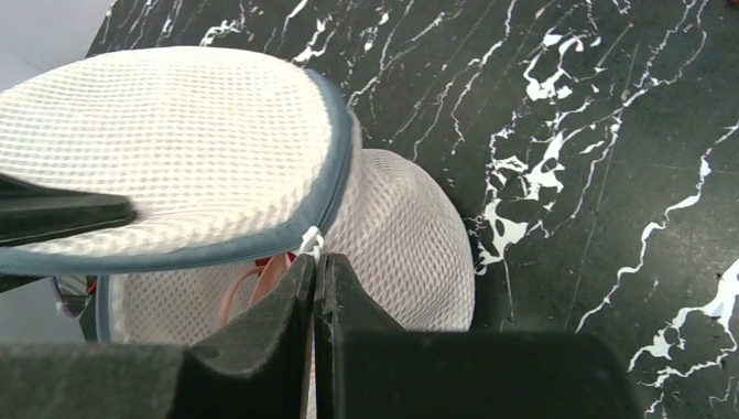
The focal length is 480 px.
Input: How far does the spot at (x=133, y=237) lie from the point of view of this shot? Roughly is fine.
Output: Depth: 0.13 m.
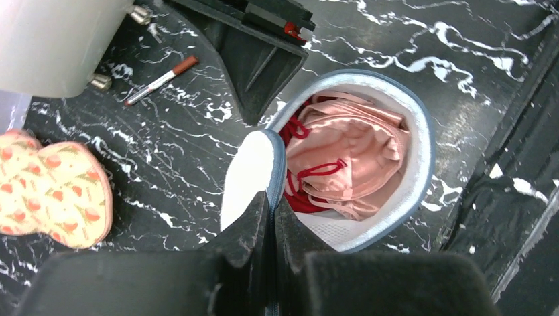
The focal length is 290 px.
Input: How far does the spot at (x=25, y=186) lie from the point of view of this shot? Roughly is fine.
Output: Depth: 0.48 m.
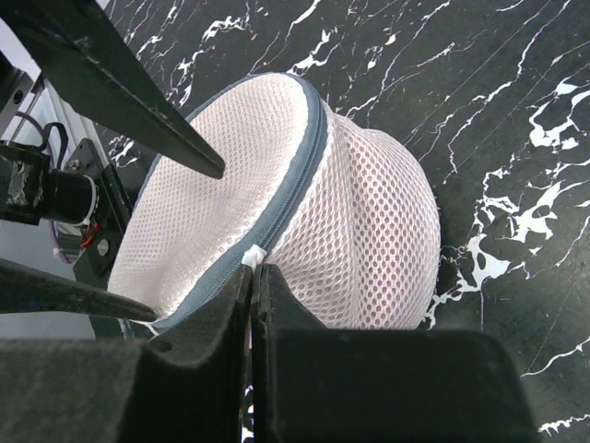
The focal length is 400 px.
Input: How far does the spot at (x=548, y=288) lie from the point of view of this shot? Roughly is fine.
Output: Depth: 0.23 m.
